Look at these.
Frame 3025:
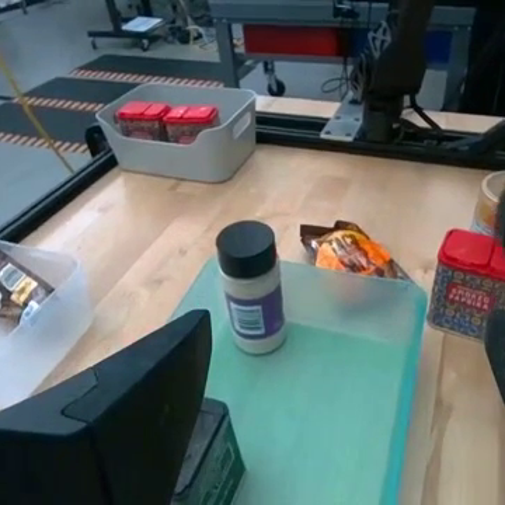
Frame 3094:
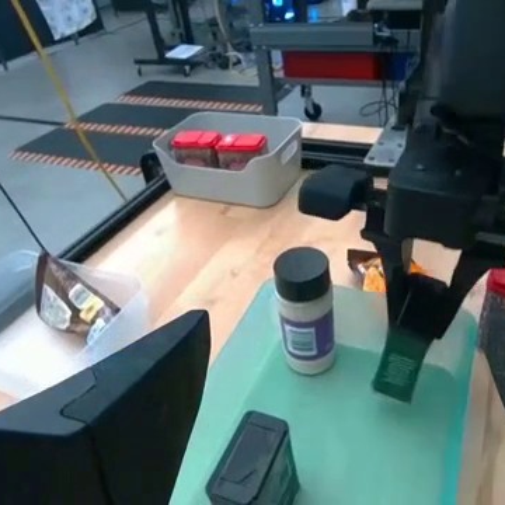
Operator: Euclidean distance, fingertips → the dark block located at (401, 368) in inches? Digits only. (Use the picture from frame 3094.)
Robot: 9.2
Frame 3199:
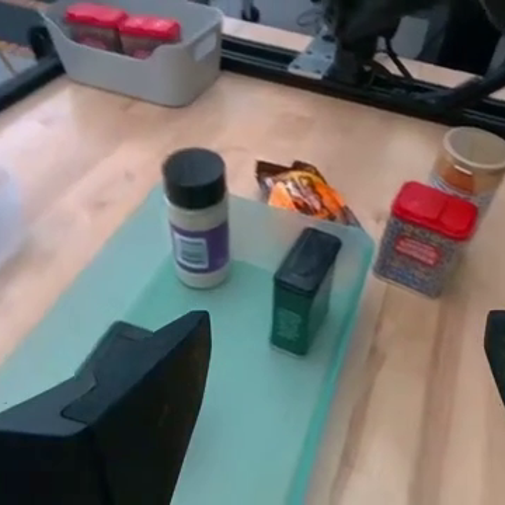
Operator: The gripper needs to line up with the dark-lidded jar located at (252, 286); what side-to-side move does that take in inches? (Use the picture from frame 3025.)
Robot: 2.0 to the left
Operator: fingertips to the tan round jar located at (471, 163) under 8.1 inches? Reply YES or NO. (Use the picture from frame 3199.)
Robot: NO
